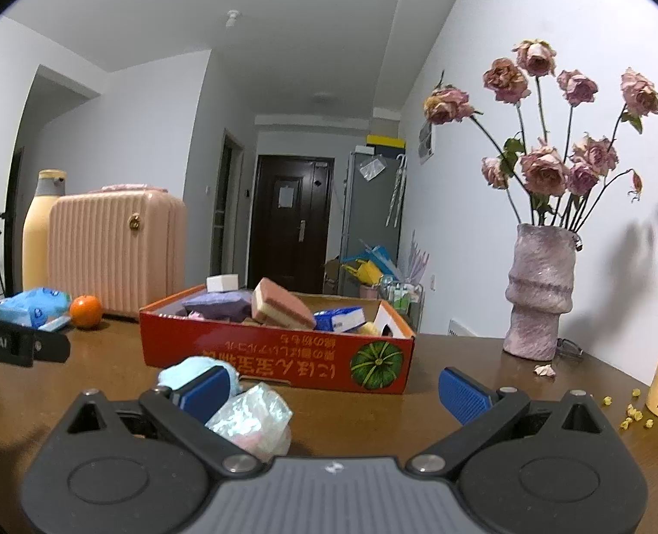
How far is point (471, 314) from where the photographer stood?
129.2 centimetres

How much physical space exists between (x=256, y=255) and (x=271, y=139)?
1846mm

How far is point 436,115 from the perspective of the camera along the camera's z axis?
39.7 cm

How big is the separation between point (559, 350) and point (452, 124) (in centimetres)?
157.2

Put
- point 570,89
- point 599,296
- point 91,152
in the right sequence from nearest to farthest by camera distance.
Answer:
1. point 570,89
2. point 599,296
3. point 91,152

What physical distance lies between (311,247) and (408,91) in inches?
106.95

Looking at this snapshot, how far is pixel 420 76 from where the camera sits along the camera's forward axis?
8.285ft

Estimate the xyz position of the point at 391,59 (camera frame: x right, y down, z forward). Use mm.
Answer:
(551, -1900, 2442)

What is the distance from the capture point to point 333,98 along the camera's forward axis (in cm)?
375.0

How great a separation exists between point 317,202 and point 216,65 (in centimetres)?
262.6

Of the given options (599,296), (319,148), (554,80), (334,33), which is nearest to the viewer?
(599,296)

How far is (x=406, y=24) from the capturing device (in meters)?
1.861

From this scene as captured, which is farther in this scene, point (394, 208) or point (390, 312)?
point (394, 208)

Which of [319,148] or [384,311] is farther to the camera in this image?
[319,148]

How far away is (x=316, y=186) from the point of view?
4846mm

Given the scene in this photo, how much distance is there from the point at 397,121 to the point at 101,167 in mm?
3388

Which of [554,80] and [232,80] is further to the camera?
[232,80]

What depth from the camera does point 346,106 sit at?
13.077 ft

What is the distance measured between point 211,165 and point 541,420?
358.6 centimetres

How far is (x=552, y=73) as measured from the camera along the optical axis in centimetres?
37.0

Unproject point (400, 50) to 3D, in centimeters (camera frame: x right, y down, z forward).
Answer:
(59.4, -188.1, 226.2)

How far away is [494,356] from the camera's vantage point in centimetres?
50.4

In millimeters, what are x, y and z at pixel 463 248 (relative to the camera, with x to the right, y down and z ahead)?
(653, -100, 1479)
